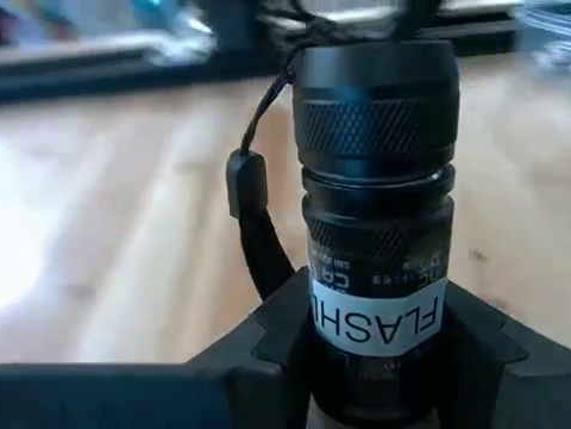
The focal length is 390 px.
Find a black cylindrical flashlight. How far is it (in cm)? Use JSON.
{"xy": [376, 88], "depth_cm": 5.8}
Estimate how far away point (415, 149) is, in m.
0.062
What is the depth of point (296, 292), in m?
0.086
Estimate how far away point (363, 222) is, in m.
0.065
